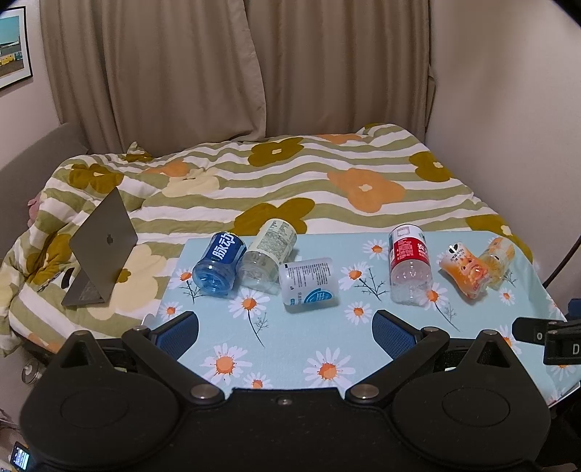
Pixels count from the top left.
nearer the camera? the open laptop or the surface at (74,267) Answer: The open laptop is in front.
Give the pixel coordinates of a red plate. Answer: I can't see the red plate here.
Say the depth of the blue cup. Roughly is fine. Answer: About 38 centimetres from the camera.
